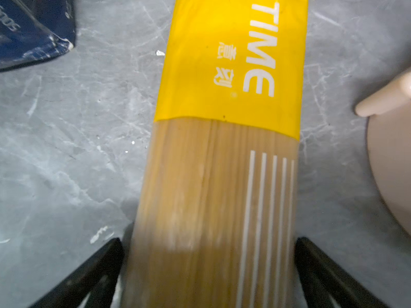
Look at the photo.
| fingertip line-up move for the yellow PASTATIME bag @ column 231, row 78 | right by 1.3 cm, then up by 7.7 cm |
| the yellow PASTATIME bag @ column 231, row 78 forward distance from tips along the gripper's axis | 2.9 cm |
